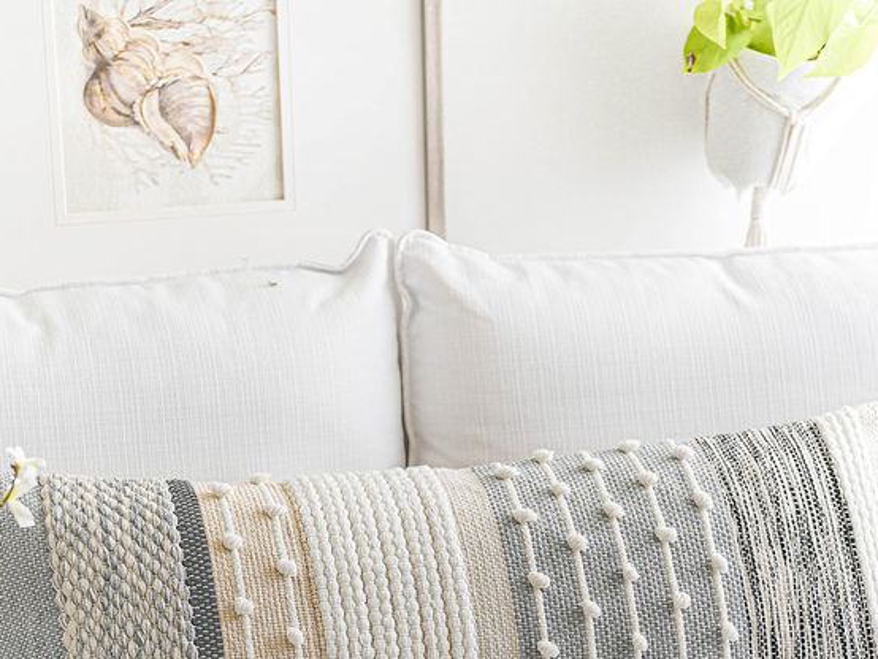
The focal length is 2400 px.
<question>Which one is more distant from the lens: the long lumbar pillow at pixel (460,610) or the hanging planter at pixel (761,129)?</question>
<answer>hanging planter</answer>
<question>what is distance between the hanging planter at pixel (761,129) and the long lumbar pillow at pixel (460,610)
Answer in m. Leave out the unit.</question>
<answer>0.75</answer>
